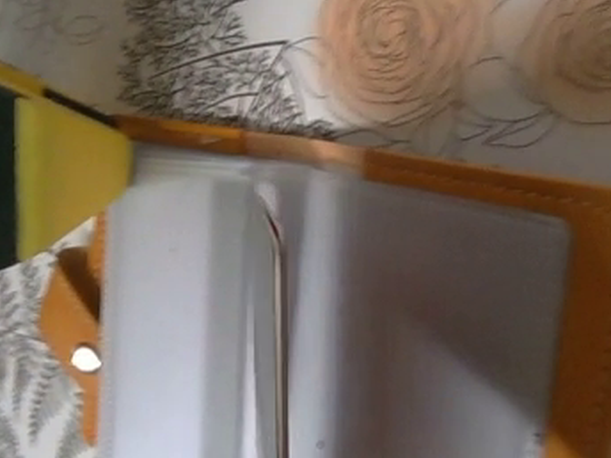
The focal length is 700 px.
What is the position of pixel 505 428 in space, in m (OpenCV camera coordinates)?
(0.037, 0.038, 0.129)

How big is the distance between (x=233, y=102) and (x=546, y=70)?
0.254 feet

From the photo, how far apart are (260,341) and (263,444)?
2.3 cm

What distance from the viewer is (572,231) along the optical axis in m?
0.123

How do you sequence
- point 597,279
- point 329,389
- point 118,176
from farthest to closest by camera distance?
point 118,176, point 329,389, point 597,279

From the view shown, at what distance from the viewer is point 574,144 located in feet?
0.411

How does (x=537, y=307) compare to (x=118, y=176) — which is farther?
(x=118, y=176)

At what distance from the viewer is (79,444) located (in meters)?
0.228

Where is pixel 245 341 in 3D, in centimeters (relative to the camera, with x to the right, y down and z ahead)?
(-1.4, 2.6, 15.9)

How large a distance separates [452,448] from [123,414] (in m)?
0.098

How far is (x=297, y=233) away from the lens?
154 millimetres

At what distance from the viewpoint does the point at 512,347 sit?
128 millimetres

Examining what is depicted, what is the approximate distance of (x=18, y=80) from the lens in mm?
186

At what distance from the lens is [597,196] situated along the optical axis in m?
0.122

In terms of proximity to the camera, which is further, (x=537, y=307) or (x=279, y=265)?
(x=279, y=265)

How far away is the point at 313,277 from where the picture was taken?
0.152 m

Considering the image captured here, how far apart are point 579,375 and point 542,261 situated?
2.1 cm

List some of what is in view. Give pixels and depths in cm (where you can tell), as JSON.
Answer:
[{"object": "card holder", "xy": [606, 295], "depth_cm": 12.0}, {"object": "pale snap", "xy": [86, 359], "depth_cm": 20.3}, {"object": "thin pale leaf", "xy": [274, 366]}]
